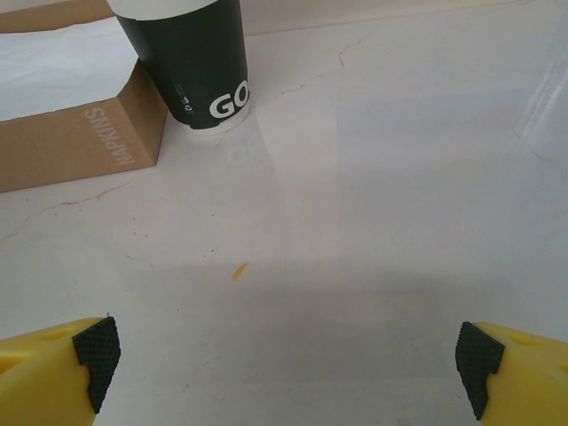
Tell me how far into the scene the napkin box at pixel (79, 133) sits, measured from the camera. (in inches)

Close to 9.1 inches.

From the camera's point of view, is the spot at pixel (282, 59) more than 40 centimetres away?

no

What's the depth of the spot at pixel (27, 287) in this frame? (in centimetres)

Close to 20.3 centimetres.

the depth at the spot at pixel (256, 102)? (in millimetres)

Approximately 294 millimetres.

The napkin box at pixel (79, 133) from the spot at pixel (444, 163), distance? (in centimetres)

That's roughly 24.0 centimetres.

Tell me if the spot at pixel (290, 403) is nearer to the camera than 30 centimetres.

yes

